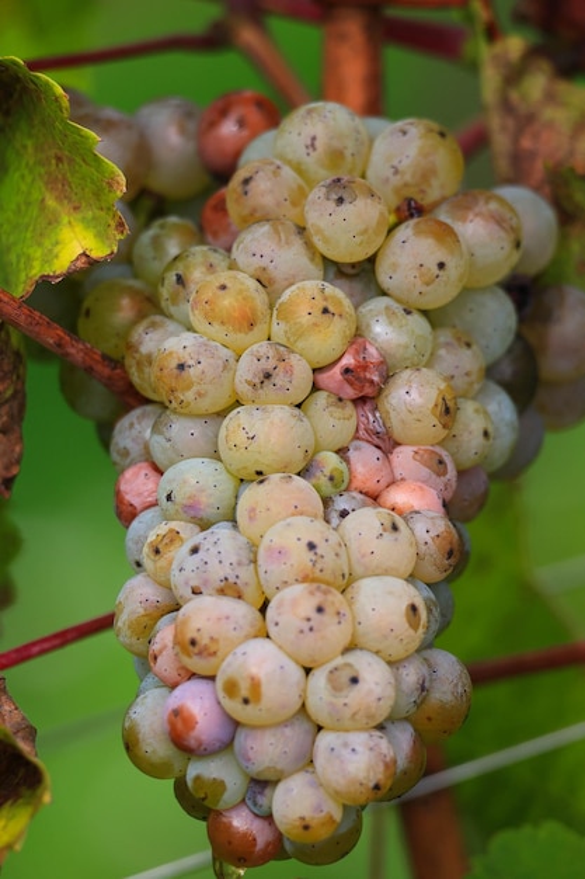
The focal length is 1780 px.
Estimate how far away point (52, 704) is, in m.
0.371
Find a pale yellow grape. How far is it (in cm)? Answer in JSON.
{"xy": [415, 163], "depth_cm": 28.0}
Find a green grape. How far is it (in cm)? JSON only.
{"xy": [321, 141], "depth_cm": 27.8}
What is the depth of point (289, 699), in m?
0.234
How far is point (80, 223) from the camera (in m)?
0.273
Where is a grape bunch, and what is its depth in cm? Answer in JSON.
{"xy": [313, 466], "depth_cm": 25.4}
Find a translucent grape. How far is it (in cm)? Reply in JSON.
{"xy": [173, 146], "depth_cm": 30.9}
